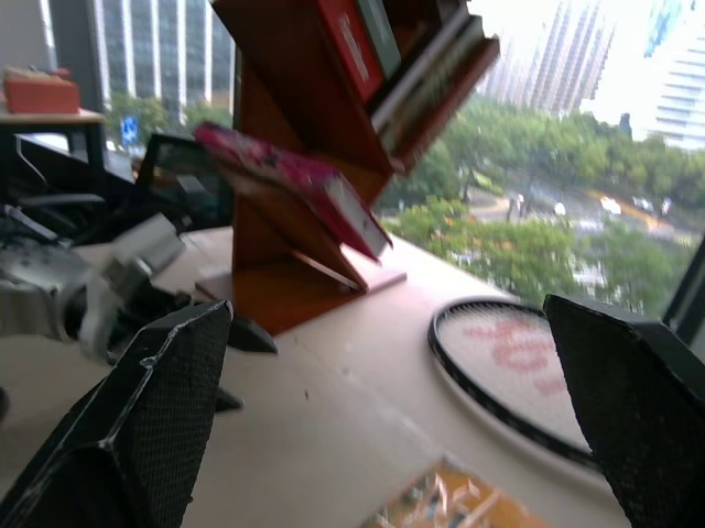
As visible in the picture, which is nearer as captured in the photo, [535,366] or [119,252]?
[119,252]

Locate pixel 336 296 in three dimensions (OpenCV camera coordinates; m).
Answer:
(-0.014, 0.043, 0.586)

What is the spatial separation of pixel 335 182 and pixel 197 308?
32.2cm

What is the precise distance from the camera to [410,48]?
504 millimetres

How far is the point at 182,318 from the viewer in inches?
3.36

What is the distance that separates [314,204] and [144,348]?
1.234 ft

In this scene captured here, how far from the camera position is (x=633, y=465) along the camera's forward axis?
70mm

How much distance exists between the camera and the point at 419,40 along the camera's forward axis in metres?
0.501

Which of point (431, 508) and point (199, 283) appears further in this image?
point (199, 283)

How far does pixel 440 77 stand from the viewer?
527mm

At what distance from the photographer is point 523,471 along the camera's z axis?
1.150 ft

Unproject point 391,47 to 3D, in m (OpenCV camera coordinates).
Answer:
(0.050, -0.242, 0.480)

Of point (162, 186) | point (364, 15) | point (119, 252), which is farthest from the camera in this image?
point (162, 186)

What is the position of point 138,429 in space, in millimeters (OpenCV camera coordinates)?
(-30, 24, 63)

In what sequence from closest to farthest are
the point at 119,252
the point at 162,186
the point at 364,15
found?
the point at 119,252 → the point at 364,15 → the point at 162,186

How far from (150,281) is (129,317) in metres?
0.032

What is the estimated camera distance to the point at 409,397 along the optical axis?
430 millimetres

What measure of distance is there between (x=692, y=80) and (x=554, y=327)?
1.210 metres

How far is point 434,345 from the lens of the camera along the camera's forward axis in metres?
0.496

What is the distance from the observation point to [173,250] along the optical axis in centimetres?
32.6

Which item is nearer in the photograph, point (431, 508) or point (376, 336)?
point (431, 508)

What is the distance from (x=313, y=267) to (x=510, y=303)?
286 mm

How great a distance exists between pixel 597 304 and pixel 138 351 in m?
0.088
